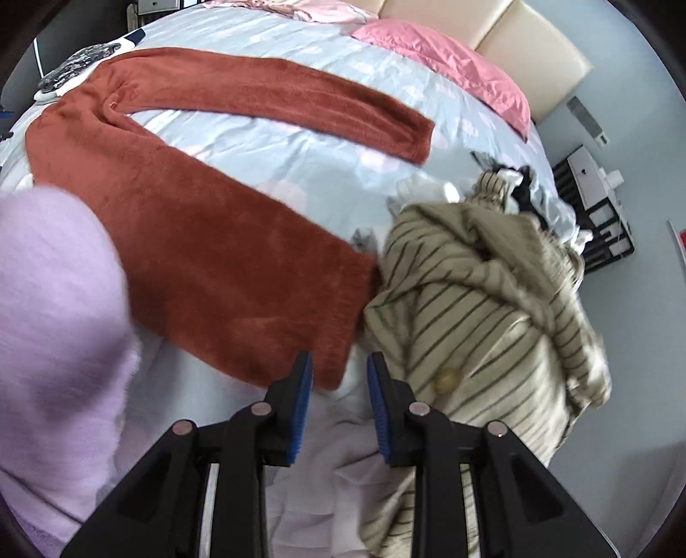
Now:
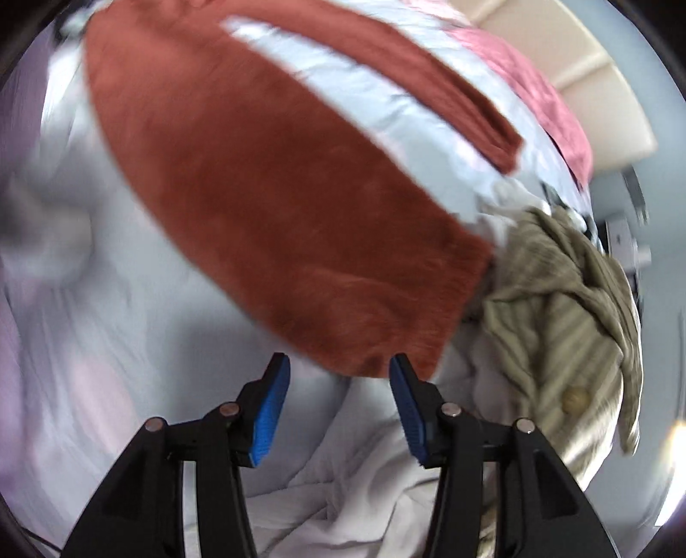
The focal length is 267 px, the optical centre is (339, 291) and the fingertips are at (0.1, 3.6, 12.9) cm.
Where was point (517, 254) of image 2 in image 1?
[390, 259]
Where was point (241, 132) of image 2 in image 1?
[169, 227]
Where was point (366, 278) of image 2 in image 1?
[278, 316]
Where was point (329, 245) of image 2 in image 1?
[247, 298]
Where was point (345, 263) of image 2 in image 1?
[261, 309]
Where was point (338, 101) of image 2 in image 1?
[238, 167]
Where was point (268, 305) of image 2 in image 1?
[214, 356]
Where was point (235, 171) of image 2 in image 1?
[172, 263]
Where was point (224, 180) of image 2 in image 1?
[167, 272]
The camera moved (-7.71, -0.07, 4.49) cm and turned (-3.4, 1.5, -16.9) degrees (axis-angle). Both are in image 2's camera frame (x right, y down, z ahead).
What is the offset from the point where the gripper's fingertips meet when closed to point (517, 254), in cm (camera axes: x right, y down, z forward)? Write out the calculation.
In image 1: (390, 259)
Lens distortion: too large to triangulate
Estimated depth ≈ 14.3 cm
Right of the camera ≈ 11.5 cm
Down from the camera ≈ -2.4 cm
From the fingertips = (right, down, depth) - fingertips = (11.5, -2.4, 14.3) - (0.1, 3.6, 12.9) = (11.4, -6.0, 1.4) cm
Between the fingers? no
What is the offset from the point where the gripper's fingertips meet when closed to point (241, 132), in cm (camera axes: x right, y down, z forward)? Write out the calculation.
In image 1: (169, 227)
Lens distortion: too large to triangulate
Estimated depth ≈ 17.9 cm
Right of the camera ≈ -8.1 cm
Down from the camera ≈ -13.1 cm
From the fingertips = (right, down, depth) - fingertips = (-8.1, -13.1, 17.9) - (0.1, 3.6, 12.9) = (-8.2, -16.7, 5.0) cm
Between the fingers? no
